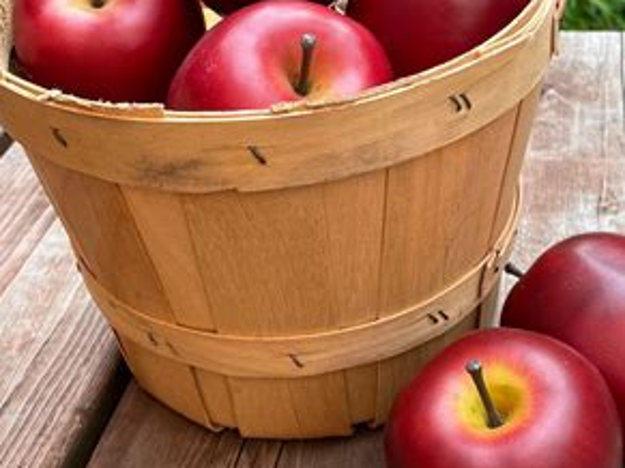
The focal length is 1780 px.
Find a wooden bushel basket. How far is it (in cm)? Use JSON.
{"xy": [291, 194], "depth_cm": 62.2}
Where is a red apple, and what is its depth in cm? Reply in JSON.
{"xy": [507, 456], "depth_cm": 61.8}
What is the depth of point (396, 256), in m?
0.663
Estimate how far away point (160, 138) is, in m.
0.609
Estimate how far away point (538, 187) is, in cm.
87.2
